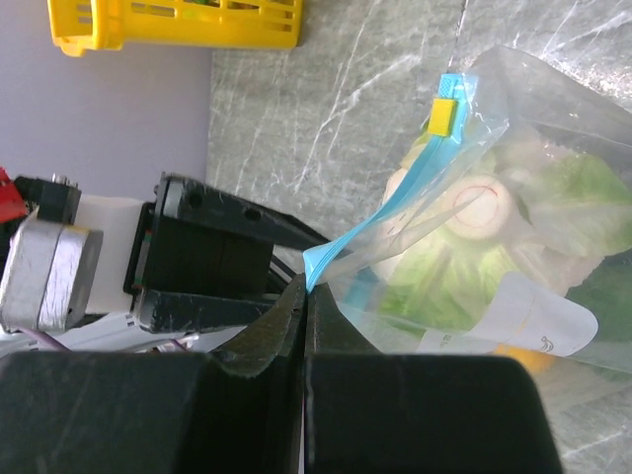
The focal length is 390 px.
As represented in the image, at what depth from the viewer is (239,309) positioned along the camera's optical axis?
0.697ft

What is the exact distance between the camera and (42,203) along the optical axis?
150mm

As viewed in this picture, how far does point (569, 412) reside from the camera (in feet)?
1.00

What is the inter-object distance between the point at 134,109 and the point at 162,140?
73 millimetres

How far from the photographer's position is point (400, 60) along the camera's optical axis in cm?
38.5

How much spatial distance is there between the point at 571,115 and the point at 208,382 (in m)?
0.32

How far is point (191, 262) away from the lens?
0.20 m

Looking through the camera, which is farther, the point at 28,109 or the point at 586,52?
the point at 28,109

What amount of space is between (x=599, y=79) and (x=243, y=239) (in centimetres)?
26.0

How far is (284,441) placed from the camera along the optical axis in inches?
2.66

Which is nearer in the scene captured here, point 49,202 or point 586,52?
point 49,202

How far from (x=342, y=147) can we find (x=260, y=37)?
0.533ft

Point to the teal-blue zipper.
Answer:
(388, 205)

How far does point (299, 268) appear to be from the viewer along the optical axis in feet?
1.89

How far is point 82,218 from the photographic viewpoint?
0.17 m

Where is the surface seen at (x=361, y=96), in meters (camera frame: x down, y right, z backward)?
(-0.154, 0.043, -0.431)

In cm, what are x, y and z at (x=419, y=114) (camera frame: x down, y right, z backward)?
(-11.8, 9.3, -37.6)

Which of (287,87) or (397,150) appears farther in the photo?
(287,87)
